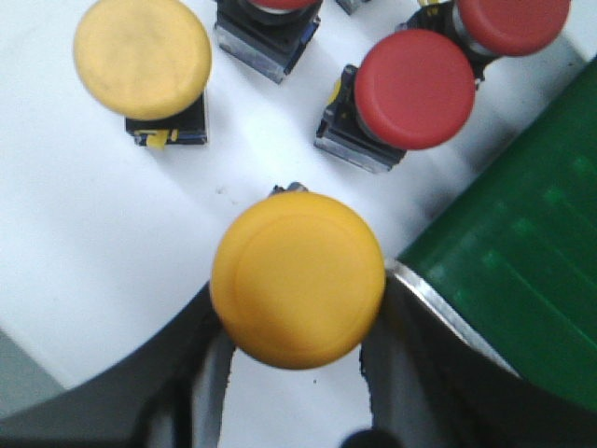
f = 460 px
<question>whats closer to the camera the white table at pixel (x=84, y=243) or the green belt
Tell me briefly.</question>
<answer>The green belt is in front.</answer>
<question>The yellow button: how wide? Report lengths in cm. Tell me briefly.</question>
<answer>Around 3.9 cm, I'd say.</answer>
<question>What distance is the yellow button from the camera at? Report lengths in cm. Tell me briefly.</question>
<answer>Roughly 10.0 cm.</answer>
